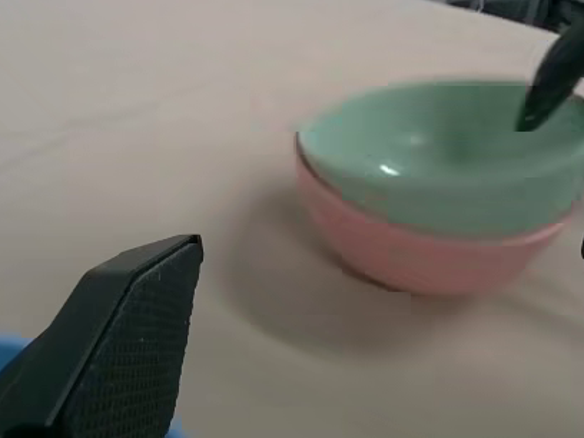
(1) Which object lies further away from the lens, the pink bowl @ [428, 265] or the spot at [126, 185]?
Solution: That would be the spot at [126, 185].
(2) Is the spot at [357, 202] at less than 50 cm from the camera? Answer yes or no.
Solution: yes
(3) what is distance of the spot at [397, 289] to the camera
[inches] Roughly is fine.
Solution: Looks like 10 in.
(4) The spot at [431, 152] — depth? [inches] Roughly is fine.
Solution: Estimated at 12 in.
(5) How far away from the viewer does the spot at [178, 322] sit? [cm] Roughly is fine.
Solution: Around 9 cm.
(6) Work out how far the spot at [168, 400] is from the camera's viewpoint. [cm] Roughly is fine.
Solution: It's about 9 cm away.
